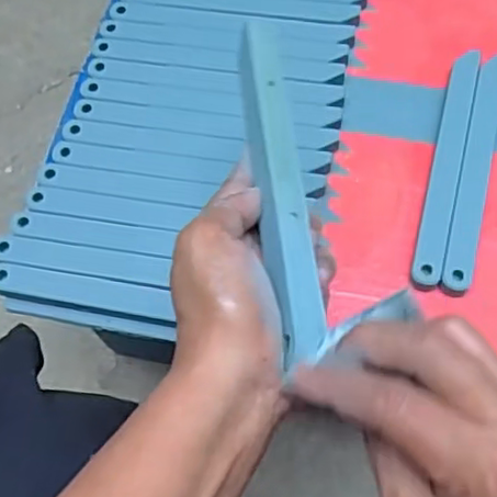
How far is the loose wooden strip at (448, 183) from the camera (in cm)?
50.4
